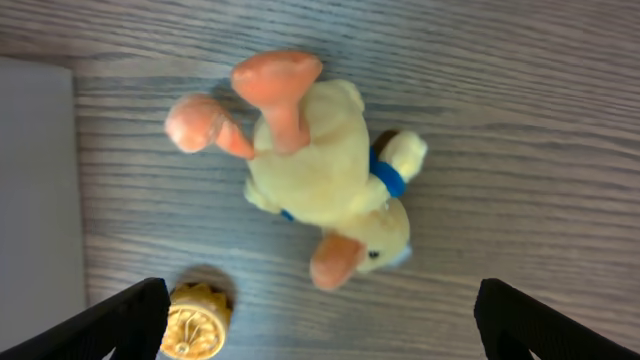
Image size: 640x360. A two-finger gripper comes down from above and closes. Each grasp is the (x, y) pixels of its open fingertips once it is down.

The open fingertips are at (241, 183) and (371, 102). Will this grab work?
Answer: Yes

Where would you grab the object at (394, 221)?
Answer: [[272, 212], [386, 122]]

